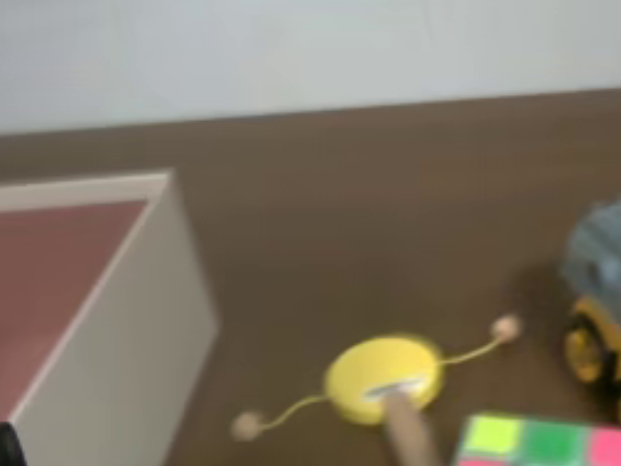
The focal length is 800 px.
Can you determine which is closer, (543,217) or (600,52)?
(543,217)

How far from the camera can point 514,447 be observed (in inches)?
9.77

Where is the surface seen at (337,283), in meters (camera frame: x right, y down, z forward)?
(0.016, 0.027, 0.437)

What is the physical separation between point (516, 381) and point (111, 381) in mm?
167

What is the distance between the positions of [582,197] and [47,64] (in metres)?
0.45

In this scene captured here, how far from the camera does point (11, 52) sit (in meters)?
0.68

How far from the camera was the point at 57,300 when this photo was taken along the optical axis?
413 millimetres

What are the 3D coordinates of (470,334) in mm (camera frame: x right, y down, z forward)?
(77, 49, 380)

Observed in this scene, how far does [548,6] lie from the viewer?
22.29 inches

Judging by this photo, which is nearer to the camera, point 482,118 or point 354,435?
point 354,435

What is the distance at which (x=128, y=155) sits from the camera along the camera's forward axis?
0.63 meters

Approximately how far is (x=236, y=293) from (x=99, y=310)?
14.9 cm

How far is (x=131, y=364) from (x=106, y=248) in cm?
7.7

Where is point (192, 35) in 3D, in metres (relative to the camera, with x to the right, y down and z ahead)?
(-0.091, -0.157, 0.637)

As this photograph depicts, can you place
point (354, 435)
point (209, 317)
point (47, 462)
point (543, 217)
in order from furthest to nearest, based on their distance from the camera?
1. point (543, 217)
2. point (209, 317)
3. point (354, 435)
4. point (47, 462)

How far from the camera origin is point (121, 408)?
1.046ft

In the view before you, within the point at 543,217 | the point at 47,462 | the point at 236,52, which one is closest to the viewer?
the point at 47,462

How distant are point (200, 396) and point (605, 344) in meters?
0.18

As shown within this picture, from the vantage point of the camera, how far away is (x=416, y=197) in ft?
1.64

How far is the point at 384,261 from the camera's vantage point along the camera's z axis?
0.45 m

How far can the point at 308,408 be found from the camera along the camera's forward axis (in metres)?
0.36

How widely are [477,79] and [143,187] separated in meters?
0.33
